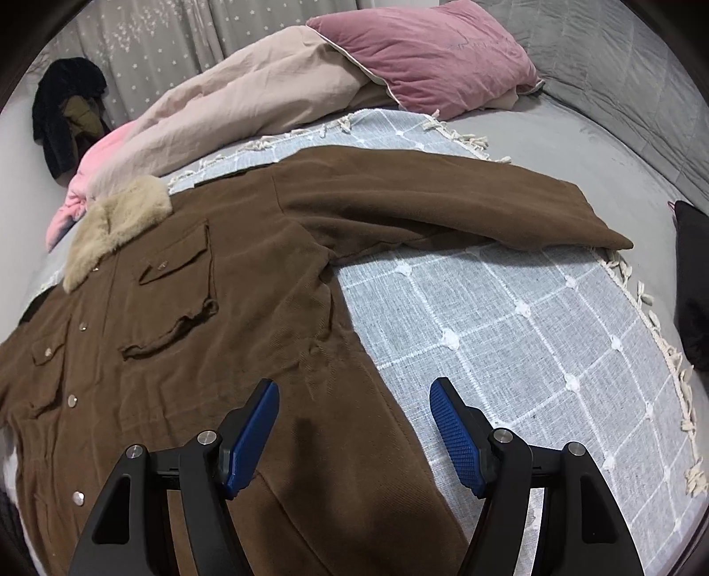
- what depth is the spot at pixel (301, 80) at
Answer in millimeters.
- That's 438 millimeters.
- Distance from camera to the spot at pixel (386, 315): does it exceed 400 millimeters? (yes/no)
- no
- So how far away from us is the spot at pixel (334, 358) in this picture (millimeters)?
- I'd say 166 millimeters.
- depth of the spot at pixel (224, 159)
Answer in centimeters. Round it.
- About 42 centimeters from the camera.
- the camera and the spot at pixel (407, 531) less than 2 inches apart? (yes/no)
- no
